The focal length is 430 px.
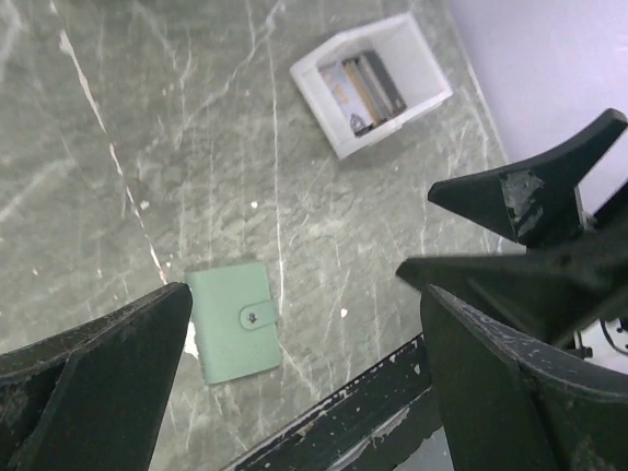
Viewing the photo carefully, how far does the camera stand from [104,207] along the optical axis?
38.6 cm

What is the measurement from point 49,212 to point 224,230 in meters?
0.154

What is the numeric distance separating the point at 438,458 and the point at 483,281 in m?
0.157

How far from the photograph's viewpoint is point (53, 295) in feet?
1.157

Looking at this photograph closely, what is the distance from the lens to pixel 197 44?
469mm

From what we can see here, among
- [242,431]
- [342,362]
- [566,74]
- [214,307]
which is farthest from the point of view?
[566,74]

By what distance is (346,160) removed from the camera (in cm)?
54.4

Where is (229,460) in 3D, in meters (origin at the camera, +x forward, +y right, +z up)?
(0.396, -0.079, -0.211)

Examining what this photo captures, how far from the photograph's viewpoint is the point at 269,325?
1.392ft

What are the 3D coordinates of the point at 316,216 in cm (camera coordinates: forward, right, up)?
(50.3, 0.4, 2.2)

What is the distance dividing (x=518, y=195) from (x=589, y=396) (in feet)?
0.809

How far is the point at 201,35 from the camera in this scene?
474 mm

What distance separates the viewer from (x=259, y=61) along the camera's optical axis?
0.507m

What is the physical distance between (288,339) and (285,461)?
120 millimetres

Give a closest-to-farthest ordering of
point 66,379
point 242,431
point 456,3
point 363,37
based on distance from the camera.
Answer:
point 66,379, point 242,431, point 363,37, point 456,3

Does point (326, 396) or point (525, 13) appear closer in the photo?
point (326, 396)

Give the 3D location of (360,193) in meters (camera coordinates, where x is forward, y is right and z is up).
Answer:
(0.544, 0.059, 0.053)

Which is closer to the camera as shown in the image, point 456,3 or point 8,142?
point 8,142

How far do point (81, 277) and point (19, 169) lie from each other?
10.2 cm

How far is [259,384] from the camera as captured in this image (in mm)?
427

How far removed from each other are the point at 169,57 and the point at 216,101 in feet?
0.206

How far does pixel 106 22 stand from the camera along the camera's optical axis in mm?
422

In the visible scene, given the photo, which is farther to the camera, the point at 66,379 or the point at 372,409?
the point at 372,409
